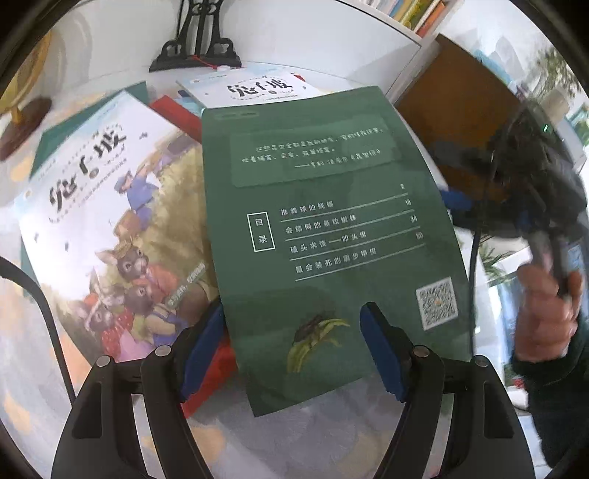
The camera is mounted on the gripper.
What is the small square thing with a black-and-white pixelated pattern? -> It is a QR code.
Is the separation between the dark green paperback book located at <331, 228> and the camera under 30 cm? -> Yep.
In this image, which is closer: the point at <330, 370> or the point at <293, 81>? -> The point at <330, 370>.
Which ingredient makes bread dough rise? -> Yeast
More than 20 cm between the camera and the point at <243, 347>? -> Nope.
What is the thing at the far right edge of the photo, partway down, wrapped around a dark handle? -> It is a person's hand.
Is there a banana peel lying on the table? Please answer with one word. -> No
